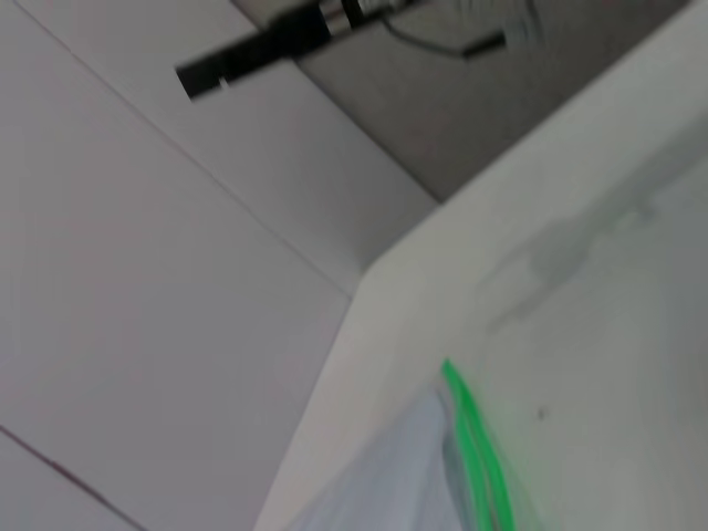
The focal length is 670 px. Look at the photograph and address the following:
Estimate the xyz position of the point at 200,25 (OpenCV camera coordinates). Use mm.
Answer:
(-183, -305, 853)

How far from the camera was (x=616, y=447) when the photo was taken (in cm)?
28.2

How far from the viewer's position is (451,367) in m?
0.461

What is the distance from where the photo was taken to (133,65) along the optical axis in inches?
29.27

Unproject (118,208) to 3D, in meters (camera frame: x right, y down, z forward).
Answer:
(-0.215, -0.057, 0.642)

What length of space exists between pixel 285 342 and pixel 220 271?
3.92 inches

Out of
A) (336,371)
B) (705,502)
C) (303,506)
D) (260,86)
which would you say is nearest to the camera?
(705,502)

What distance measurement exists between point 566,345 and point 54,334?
15.44 inches

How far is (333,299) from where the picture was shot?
785 millimetres

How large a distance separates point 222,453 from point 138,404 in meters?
0.085

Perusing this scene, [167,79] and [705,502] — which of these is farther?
[167,79]

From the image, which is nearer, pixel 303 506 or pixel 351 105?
pixel 303 506

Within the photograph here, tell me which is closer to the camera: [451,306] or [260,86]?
[451,306]

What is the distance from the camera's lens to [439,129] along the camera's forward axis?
3.184ft

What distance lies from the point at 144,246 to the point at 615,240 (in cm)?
42.4

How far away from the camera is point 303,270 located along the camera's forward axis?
2.540 feet

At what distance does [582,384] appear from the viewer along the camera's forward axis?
0.331 metres

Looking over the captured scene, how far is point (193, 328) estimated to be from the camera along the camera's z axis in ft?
2.069

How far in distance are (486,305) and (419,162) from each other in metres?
0.560

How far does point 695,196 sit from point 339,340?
43.0cm

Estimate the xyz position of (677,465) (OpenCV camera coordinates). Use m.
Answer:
(0.122, 0.072, 0.250)

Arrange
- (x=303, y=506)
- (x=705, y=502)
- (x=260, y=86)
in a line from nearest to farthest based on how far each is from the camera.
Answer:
(x=705, y=502) → (x=303, y=506) → (x=260, y=86)

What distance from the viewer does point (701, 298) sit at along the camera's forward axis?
30.6cm
